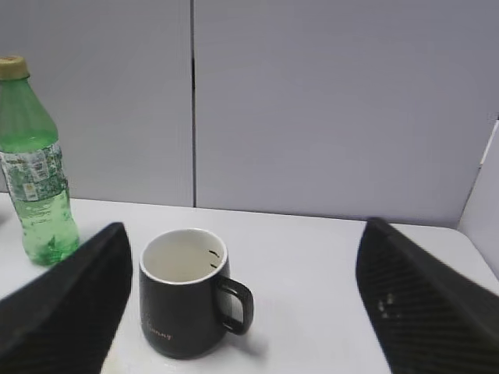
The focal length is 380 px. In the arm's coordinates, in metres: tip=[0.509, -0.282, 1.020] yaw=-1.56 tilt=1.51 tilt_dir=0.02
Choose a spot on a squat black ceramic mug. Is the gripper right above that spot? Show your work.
Squat black ceramic mug: pixel (188, 291)
Where the gripper would land: below the image
Error right in the image ≈ -0.054 m
Error up in the image ≈ 0.140 m
Image right, in the arm's axes = (cos(yaw), sin(yaw)) = (cos(-1.56), sin(-1.56)) = (0.011, -1.000)
Image up, in the arm's axes = (-sin(yaw), cos(yaw)) = (1.000, 0.011)
Move = error right × image right + error up × image up = -0.054 × (0.011, -1.000) + 0.140 × (1.000, 0.011) = (0.139, 0.056) m
New position = tip + move = (0.509, -0.282) + (0.139, 0.056) = (0.648, -0.226) m
Distance to move = √(0.139² + 0.056²) = 0.150 m
Lined up (within 0.02 m)? 0.150 ≥ 0.02, so no
